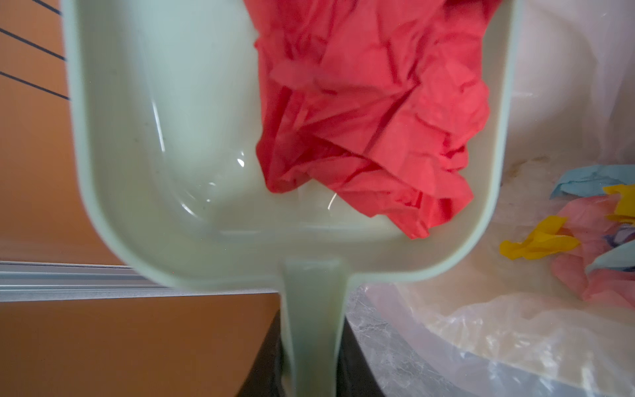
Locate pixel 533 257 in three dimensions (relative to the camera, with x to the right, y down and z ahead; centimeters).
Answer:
(27.2, 7.1, 27.0)

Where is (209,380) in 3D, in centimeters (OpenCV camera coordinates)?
(-20.8, 35.8, 45.9)

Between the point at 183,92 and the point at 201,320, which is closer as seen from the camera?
the point at 183,92

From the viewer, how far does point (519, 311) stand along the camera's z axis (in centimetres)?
10.3

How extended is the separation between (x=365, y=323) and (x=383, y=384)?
89 mm

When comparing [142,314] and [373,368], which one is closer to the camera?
[373,368]

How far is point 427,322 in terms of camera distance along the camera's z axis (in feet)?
0.375

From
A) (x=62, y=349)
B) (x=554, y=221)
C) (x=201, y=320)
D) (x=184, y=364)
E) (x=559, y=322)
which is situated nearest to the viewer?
(x=559, y=322)

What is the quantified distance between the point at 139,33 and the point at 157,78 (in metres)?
0.011

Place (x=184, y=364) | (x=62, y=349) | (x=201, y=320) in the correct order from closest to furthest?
(x=62, y=349)
(x=184, y=364)
(x=201, y=320)

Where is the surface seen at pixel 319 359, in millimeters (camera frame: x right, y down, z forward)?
(3, 49, 71)

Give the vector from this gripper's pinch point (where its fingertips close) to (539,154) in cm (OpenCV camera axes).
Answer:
(30.2, -10.0, 19.7)

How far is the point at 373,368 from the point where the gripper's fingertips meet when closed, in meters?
0.409

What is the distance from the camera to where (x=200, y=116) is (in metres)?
0.080

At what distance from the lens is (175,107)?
7.8 centimetres

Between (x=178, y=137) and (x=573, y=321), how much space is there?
173 mm

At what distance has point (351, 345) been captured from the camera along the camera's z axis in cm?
7.5

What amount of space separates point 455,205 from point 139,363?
571mm

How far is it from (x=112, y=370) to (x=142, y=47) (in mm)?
539

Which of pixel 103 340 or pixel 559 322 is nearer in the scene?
pixel 559 322

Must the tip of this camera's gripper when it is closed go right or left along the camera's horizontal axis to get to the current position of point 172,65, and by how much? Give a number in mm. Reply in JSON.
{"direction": "left", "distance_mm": 45}

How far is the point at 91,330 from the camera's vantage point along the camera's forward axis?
394 millimetres

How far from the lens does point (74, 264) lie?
39.8 centimetres

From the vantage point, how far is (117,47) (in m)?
0.064

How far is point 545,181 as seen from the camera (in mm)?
286

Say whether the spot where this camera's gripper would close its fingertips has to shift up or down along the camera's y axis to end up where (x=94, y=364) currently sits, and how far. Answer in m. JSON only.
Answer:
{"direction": "down", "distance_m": 0.217}

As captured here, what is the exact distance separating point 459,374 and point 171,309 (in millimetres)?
554
